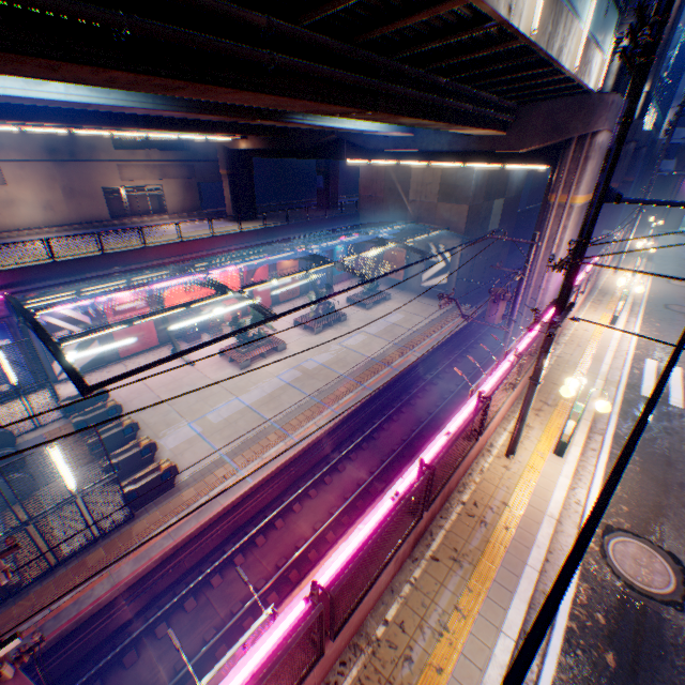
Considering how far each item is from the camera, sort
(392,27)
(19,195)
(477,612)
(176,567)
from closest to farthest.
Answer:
(477,612) < (392,27) < (176,567) < (19,195)

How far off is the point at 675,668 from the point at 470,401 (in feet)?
20.1

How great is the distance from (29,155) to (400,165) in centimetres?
3438

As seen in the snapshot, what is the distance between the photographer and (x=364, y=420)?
20547 millimetres

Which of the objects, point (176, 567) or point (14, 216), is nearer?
point (176, 567)

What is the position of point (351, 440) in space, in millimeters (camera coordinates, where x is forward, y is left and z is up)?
(19094, -507, -5460)

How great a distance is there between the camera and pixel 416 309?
3244 centimetres

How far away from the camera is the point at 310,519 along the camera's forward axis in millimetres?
14992

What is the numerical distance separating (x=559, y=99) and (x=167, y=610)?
26318mm

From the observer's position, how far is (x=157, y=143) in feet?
128

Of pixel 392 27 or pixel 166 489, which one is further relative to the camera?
pixel 166 489

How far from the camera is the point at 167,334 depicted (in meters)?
25.5

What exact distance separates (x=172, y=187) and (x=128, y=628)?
4348 cm

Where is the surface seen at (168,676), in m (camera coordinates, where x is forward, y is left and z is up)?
(10.42, 5.29, -10.18)

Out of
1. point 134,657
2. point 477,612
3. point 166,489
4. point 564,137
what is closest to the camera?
point 477,612

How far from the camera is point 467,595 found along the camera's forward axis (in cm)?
599

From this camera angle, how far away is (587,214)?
5.98 meters

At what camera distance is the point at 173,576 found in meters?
12.8

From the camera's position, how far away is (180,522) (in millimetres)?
13469

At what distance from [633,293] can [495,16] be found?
61.8 feet

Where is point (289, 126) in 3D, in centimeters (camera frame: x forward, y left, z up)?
(1589, 246, 1001)

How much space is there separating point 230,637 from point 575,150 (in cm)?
2469
